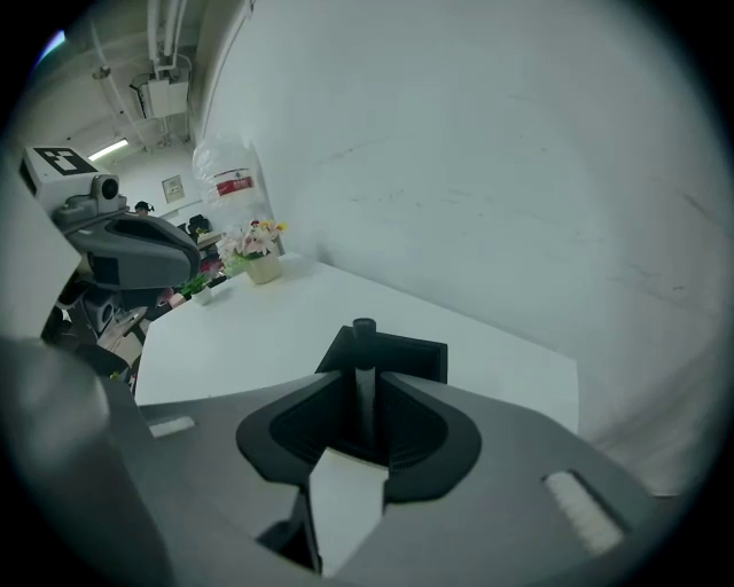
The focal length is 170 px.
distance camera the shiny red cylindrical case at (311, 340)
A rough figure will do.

I don't see a shiny red cylindrical case.

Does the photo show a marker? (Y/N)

Y

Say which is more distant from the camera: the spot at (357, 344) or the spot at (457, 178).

The spot at (457, 178) is further away.

